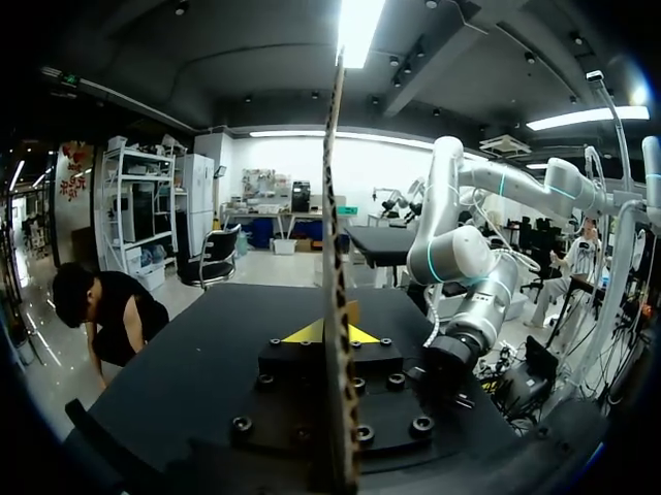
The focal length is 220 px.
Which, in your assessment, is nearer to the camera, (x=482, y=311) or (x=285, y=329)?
(x=482, y=311)

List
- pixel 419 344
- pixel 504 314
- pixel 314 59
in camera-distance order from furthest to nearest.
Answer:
1. pixel 314 59
2. pixel 419 344
3. pixel 504 314

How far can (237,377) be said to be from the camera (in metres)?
0.30

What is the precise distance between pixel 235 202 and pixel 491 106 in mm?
5882

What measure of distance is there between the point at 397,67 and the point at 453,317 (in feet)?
12.31

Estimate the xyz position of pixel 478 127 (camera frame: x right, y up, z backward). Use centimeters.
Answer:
(375.5, 294.9, -409.2)

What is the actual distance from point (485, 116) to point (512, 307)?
423.8cm

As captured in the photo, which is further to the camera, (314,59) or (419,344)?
(314,59)

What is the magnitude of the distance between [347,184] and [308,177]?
0.88m

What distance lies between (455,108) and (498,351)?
462.8 centimetres

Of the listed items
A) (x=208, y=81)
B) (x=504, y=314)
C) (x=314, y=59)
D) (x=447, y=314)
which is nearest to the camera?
(x=504, y=314)

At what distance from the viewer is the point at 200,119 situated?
139.41 inches

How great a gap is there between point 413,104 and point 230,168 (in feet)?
14.51

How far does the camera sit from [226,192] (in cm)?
449.4

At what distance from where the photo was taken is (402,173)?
463.4 cm

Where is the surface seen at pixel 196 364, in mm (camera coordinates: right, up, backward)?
(-257, -233, -306)

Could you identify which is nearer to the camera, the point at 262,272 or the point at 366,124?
the point at 262,272

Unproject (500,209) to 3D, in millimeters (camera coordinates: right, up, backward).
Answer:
(4304, 825, -4335)

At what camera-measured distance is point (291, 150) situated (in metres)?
4.60

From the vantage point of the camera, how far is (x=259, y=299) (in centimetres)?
61.2

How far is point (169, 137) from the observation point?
2.65m

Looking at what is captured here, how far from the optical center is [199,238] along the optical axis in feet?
11.88

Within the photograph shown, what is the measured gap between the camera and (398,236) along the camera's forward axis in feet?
5.93
